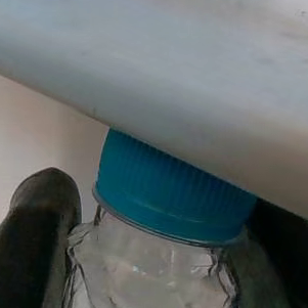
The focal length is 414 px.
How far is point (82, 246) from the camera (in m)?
0.078
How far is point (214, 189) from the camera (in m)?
0.075
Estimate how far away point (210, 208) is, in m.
0.073
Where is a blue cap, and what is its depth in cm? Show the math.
Pixel: (172, 191)
Edge pixels: (99, 166), (240, 232)
Size in the image = √((240 − 99)² + (232 − 166)²) = 156 px
True size ≈ 2.8 cm
Distance = focal length × true size ÷ size in the image = 414 × 2.8 ÷ 156 = 7.4 cm
